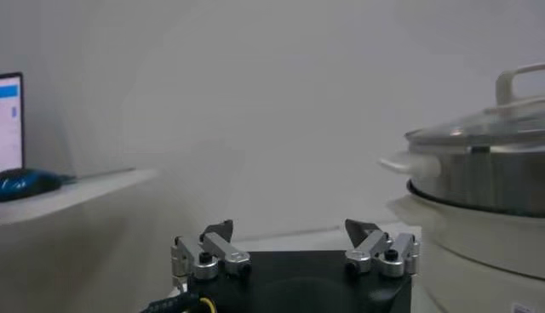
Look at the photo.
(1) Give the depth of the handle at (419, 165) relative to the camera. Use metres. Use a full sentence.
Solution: Seen from the camera, the handle at (419, 165) lies at a depth of 0.306 m.
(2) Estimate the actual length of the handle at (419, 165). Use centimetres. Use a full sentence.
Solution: The true length of the handle at (419, 165), not its pixel size, is 7.4 cm.
